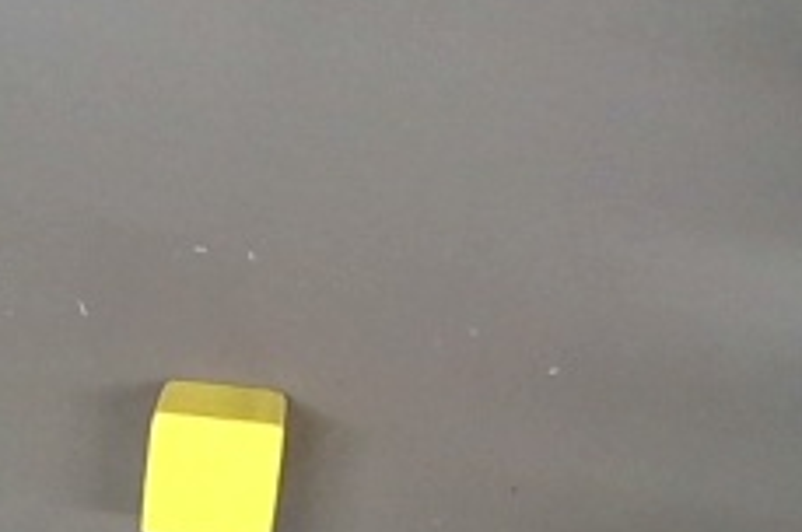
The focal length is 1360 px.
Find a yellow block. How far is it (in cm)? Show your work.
Position in the image: (222, 439)
Endpoints: (147, 457), (279, 471)
Size in the image = √((279 - 147)² + (471 - 457)²) = 133 px
Physical size ≈ 4.9 cm
Distance = focal length · physical size / size in the image = 1360 · 4.9 / 133 = 50.1 cm
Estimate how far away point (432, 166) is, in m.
0.543
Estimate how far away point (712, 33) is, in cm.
53.4
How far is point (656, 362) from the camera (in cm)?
55.0
